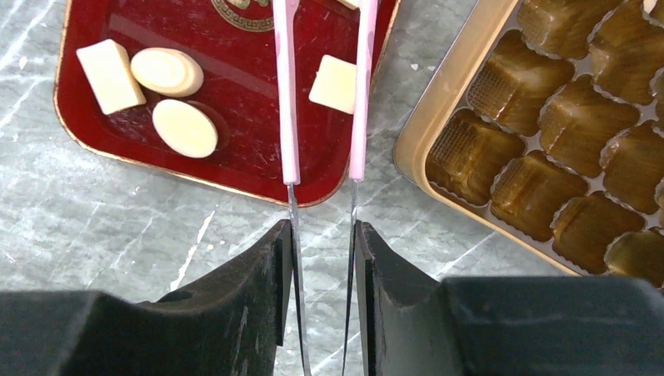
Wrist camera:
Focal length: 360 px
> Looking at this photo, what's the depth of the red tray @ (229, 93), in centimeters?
22.0 cm.
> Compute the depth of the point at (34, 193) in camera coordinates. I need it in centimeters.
23.0 cm.
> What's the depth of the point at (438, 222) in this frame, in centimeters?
24.7 cm.
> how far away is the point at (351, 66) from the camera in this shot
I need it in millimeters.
203 mm.
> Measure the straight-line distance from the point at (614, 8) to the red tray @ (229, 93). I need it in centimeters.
20.9 cm.
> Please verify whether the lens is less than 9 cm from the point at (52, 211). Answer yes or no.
No.
